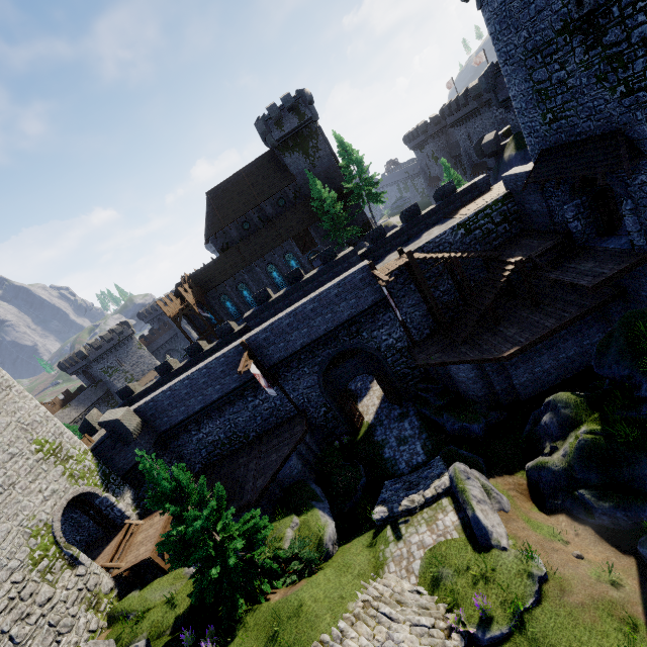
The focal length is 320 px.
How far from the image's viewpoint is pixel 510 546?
11.3 meters

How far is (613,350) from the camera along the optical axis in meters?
13.0

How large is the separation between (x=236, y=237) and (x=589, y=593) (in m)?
46.7

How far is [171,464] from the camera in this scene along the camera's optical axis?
77.0 feet

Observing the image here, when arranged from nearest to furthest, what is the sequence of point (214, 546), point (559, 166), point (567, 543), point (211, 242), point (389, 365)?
point (567, 543), point (214, 546), point (559, 166), point (389, 365), point (211, 242)

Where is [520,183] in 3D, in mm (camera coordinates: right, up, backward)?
(11871, 8453, -19531)

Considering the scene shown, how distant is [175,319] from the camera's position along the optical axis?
39.5 meters

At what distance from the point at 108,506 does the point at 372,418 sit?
58.7 ft

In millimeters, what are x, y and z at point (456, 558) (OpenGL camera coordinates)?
(4755, -8407, -11570)

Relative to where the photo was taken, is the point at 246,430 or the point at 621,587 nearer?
the point at 621,587

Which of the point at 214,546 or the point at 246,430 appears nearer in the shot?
the point at 214,546

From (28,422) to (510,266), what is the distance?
27.9 meters

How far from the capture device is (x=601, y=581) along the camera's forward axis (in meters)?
9.85

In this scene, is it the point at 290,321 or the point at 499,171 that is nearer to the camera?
the point at 290,321

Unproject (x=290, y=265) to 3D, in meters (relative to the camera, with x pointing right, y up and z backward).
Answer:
(-4.62, 8.17, -45.47)

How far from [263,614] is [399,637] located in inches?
205

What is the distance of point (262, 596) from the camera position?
12742 mm

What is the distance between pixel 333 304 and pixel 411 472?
11.1 meters

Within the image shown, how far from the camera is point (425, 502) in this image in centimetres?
1431

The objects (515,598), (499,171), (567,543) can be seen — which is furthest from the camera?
(499,171)

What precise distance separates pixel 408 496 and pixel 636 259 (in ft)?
48.6

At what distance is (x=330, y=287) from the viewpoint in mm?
21109

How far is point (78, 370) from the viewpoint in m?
63.6
